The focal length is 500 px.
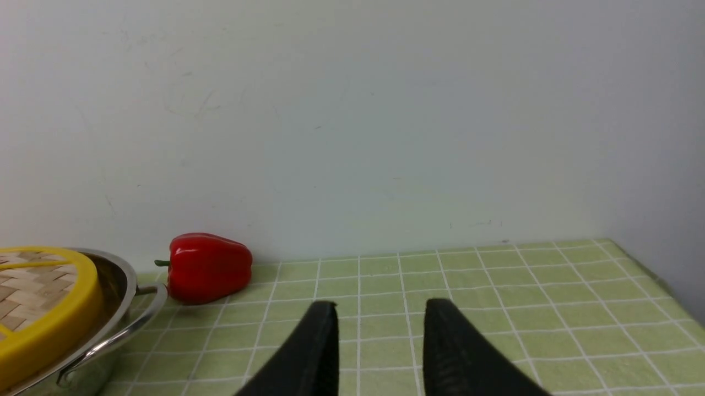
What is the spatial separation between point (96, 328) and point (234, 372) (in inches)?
4.59

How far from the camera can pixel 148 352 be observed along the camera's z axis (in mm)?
466

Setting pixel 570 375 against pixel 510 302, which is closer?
pixel 570 375

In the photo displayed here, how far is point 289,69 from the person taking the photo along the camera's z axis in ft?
1.69

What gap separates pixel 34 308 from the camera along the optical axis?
0.37m

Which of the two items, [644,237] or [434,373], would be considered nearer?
[434,373]

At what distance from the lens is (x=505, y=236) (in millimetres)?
604

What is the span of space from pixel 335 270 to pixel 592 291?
0.27 metres

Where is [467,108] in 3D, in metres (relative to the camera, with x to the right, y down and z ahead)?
(0.112, -0.107, 0.537)

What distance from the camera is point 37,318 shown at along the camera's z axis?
1.179 feet

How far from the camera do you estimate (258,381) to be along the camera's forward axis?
0.08 metres

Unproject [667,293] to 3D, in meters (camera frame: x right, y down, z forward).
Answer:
(0.287, 0.082, 0.472)

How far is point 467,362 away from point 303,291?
1.540 ft

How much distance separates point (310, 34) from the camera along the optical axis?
498 millimetres

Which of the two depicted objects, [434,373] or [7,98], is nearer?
[434,373]

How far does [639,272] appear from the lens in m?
0.51

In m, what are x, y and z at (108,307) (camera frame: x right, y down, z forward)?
(-0.218, 0.086, 0.430)

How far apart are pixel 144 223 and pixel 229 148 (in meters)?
0.14

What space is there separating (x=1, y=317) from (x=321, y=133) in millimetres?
326

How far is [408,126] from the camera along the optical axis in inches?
21.45

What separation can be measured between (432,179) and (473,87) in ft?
0.36

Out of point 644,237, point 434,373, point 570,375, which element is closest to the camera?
point 434,373

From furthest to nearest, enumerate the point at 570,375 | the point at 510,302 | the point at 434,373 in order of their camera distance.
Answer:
the point at 510,302 → the point at 570,375 → the point at 434,373
